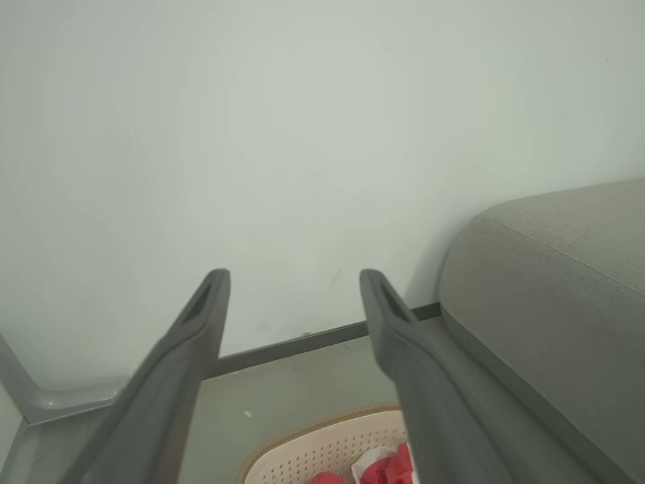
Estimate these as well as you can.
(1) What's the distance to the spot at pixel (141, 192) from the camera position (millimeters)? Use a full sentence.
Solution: The camera sees the spot at pixel (141, 192) at a depth of 480mm.
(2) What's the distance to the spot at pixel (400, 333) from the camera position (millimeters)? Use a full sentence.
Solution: The camera sees the spot at pixel (400, 333) at a depth of 79mm.
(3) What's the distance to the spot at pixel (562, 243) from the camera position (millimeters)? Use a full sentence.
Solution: The camera sees the spot at pixel (562, 243) at a depth of 524mm.
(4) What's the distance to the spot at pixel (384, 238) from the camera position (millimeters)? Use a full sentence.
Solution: The camera sees the spot at pixel (384, 238) at a depth of 694mm.
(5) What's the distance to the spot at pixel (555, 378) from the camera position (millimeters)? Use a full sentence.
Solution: The camera sees the spot at pixel (555, 378) at a depth of 521mm.
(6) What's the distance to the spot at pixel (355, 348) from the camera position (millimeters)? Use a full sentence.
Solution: The camera sees the spot at pixel (355, 348) at a depth of 784mm.
